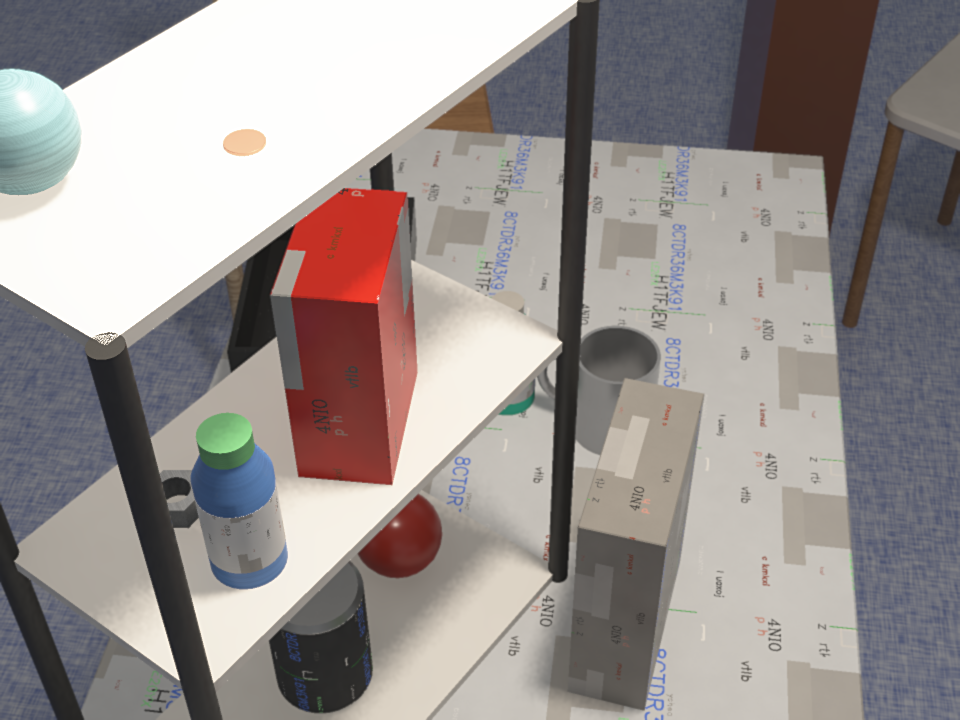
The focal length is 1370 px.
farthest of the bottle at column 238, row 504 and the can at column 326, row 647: can
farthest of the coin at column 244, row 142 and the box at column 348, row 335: box
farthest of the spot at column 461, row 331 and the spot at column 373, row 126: spot at column 461, row 331
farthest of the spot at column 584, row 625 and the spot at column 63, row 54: spot at column 63, row 54
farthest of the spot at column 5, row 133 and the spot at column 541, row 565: spot at column 541, row 565
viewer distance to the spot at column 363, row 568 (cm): 113.0
